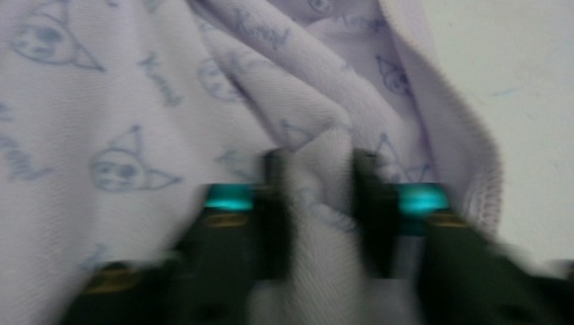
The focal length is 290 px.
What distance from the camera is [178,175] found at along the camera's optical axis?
0.307 ft

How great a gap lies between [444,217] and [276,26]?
0.097 metres

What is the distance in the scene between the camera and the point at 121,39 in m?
0.117

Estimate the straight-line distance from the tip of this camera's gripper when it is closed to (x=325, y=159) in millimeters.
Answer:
23

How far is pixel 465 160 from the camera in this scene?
8.9cm

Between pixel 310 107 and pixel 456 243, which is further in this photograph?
pixel 310 107

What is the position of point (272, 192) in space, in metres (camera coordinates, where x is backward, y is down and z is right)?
(-0.076, 0.008, -0.003)

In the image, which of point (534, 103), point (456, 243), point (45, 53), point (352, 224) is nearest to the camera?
point (456, 243)

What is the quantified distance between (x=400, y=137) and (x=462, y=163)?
2.0 centimetres

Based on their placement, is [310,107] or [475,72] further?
[475,72]

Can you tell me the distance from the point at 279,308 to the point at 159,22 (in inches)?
4.79

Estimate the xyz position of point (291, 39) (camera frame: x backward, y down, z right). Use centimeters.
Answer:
(-11.7, -4.9, 0.2)

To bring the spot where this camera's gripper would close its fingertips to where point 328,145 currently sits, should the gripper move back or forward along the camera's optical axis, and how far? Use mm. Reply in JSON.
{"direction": "back", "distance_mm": 19}

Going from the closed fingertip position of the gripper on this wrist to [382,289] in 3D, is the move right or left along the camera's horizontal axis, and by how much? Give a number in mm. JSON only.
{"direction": "right", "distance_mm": 18}

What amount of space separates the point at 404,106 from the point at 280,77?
0.047m

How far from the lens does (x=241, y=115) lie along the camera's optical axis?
0.334 ft

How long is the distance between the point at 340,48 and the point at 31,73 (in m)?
0.117

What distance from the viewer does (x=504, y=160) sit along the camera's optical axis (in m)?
0.123

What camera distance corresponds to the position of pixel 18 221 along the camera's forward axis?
8.3cm

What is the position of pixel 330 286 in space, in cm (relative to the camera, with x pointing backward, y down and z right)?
(-8.0, 3.3, 1.2)

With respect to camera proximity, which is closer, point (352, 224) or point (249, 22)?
point (352, 224)

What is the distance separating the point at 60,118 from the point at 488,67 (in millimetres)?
188

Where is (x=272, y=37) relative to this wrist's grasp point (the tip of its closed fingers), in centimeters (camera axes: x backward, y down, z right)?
(-0.7, -5.9, -1.4)

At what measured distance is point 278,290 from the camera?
82 mm

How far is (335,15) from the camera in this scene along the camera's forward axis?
0.462ft

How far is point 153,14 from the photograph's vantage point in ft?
0.419

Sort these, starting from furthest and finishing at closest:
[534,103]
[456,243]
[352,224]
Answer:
[534,103] > [352,224] > [456,243]
